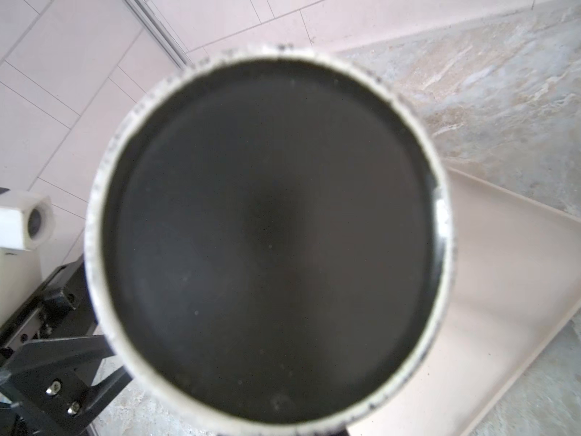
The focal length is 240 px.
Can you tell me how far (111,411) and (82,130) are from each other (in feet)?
1.867

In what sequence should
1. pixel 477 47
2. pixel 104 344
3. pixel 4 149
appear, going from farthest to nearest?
1. pixel 4 149
2. pixel 477 47
3. pixel 104 344

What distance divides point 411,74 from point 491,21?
114 mm

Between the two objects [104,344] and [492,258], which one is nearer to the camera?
[104,344]

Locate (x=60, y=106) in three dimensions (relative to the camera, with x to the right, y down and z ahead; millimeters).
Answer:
(-514, -233, 544)

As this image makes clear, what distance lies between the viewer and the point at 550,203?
0.231 m

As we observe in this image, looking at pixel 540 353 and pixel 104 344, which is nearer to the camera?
pixel 104 344

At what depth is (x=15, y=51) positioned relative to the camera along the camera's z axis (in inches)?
19.10

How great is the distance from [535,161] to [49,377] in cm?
42.6

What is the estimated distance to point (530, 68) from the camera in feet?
0.984

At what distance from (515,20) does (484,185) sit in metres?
0.236

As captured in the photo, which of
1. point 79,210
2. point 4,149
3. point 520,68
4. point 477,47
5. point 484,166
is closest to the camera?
point 484,166

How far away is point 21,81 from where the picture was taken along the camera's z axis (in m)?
0.495

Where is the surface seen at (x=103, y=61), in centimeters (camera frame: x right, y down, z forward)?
(-44.6, -34.7, 59.2)

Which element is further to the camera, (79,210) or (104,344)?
(79,210)

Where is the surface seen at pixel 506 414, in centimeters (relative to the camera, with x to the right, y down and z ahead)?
(16.4, 13.9, 18.1)

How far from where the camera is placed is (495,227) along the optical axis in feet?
0.782

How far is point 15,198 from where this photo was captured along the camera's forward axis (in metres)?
0.155

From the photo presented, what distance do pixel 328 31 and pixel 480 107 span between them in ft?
1.042

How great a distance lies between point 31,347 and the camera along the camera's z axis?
5.18 inches

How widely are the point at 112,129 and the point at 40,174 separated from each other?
7.15 inches

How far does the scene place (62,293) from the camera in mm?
177

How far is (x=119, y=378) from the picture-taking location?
159mm
